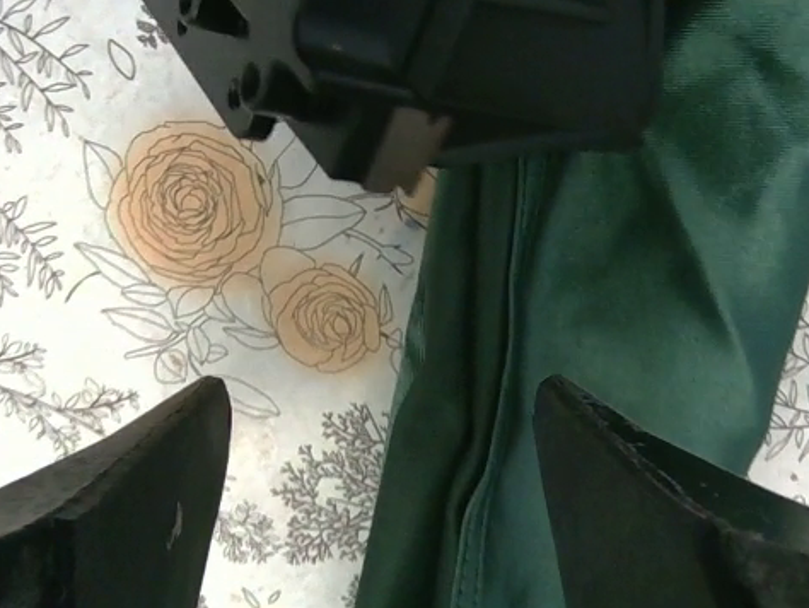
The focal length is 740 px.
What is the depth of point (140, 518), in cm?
9.4
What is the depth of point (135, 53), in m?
0.164
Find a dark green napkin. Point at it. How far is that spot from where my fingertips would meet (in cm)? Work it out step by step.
Where the fingertips would meet: pixel (380, 393), depth ≈ 14.9 cm
Dark green napkin: pixel (620, 263), depth ≈ 15.9 cm
Forward = object depth - fingertip depth = 15.9 - 14.9 = 1.0 cm
Right of the fingertips ≈ 5.2 cm
Down from the fingertips ≈ -2.7 cm
Distance = sqrt(forward^2 + right^2 + down^2) = sqrt(1.0^2 + 5.2^2 + (-2.7)^2) = 5.9 cm
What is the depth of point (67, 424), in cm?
19.1
